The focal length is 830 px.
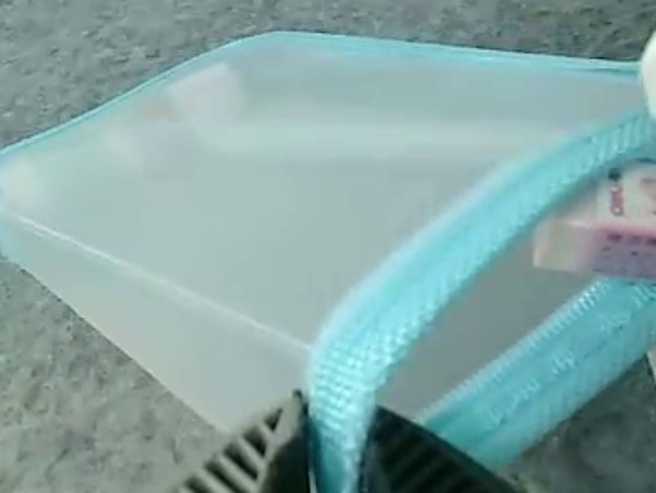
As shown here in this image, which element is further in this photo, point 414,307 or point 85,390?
point 85,390

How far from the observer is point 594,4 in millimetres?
251

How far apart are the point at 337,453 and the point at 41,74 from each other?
10.27 inches

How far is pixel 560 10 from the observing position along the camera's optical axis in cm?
25.4

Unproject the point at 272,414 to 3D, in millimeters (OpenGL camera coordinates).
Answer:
(-8, -24, -118)

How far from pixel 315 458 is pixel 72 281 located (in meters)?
0.154

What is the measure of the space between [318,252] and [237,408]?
0.153ft

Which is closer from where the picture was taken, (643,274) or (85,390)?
(643,274)

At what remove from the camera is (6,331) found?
9.59 inches

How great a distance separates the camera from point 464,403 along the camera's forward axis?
120 mm

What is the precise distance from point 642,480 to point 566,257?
0.071 meters

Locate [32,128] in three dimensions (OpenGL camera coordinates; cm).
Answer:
(-10.4, 4.1, -30.8)

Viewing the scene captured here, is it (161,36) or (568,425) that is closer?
(568,425)

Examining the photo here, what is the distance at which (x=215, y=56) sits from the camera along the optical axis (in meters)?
0.304

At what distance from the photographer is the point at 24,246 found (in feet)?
0.871

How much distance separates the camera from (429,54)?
0.267 m

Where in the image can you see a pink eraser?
(643, 226)

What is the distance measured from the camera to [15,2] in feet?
1.209

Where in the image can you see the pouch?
(276, 198)
